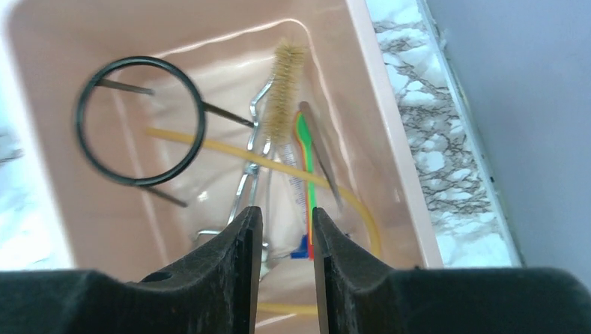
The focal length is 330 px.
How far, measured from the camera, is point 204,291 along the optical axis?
2.38 inches

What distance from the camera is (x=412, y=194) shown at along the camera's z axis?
0.625 ft

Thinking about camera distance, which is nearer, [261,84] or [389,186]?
[389,186]

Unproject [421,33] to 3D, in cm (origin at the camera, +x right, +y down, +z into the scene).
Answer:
(13.2, -14.0, 34.0)

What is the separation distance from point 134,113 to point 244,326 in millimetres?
268

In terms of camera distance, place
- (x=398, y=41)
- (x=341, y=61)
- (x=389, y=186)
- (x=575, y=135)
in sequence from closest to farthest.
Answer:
1. (x=389, y=186)
2. (x=341, y=61)
3. (x=575, y=135)
4. (x=398, y=41)

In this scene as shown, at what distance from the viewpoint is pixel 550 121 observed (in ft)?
0.907

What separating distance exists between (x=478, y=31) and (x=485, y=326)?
1.208 ft

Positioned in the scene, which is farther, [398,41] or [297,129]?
[398,41]

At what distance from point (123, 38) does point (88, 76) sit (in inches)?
1.55

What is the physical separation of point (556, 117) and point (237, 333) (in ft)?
1.019

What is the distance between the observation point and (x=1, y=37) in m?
0.183

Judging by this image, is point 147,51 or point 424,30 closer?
point 147,51

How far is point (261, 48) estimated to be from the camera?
31.8 centimetres

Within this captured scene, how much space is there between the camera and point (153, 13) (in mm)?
239

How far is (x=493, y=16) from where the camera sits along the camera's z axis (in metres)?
0.296

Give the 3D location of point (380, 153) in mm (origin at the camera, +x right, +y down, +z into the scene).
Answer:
(56, -9, 211)

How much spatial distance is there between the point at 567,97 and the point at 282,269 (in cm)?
28.6

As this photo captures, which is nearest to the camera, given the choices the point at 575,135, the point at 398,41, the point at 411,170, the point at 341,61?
the point at 411,170

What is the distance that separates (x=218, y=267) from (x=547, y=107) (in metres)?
0.314

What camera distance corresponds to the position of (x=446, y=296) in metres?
0.031

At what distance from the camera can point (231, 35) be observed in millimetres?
295

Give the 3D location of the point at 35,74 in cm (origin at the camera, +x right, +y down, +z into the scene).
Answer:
(-15.7, -5.6, 19.6)
